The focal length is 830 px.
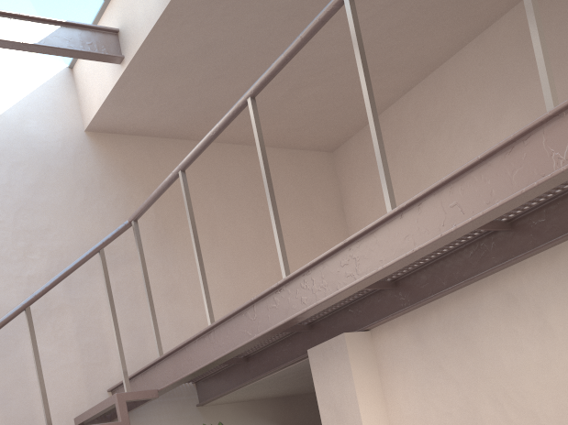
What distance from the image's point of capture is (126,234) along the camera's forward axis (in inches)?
269

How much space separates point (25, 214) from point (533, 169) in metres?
4.51

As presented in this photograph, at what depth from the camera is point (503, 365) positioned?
3869 millimetres

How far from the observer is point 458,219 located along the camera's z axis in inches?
125

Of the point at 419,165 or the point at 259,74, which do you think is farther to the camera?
the point at 419,165

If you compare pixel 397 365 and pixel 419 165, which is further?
pixel 419 165

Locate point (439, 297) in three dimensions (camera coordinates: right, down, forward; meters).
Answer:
(0.78, 0.41, 4.24)

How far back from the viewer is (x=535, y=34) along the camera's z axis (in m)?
2.93

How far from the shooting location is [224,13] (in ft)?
19.3

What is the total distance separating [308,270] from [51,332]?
9.53ft

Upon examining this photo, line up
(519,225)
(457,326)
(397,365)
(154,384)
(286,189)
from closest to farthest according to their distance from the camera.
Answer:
(519,225)
(457,326)
(397,365)
(154,384)
(286,189)

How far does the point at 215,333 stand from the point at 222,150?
9.90ft

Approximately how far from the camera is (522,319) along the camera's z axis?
12.4 ft

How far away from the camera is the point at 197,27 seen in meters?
5.98

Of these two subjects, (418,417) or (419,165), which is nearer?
(418,417)

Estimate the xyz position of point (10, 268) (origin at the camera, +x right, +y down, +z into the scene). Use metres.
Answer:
(-1.95, 0.42, 6.26)

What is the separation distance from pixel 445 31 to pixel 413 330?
2.87m

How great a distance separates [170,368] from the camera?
5.36 metres

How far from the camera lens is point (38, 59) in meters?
7.05

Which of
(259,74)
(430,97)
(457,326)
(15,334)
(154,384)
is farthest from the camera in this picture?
(430,97)

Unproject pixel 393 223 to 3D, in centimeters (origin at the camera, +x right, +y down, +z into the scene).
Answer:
(45, 4, 351)

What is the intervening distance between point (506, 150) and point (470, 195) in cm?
22

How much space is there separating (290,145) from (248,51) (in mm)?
1680
